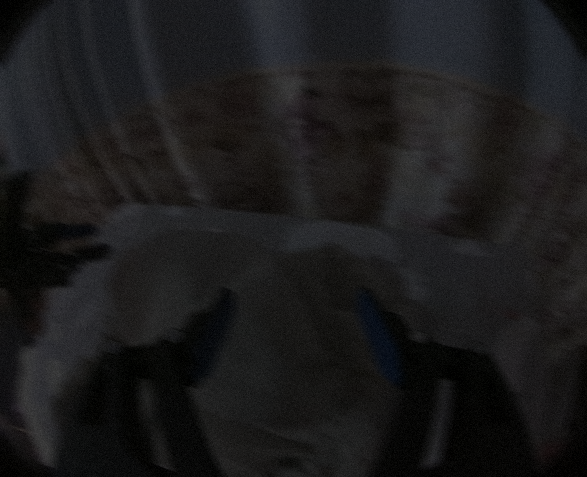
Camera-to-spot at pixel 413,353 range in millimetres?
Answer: Roughly 64mm.
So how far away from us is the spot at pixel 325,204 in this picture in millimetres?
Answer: Roughly 443mm.
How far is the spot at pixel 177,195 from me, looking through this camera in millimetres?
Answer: Roughly 589mm.
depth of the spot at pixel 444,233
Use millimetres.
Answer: Roughly 369mm.
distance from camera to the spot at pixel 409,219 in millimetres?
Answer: Roughly 437mm.
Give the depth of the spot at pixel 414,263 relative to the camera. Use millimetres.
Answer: Roughly 296mm.
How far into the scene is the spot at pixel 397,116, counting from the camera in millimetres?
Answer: Roughly 333mm.
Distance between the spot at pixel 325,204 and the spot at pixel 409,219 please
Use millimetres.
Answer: Roughly 187mm.
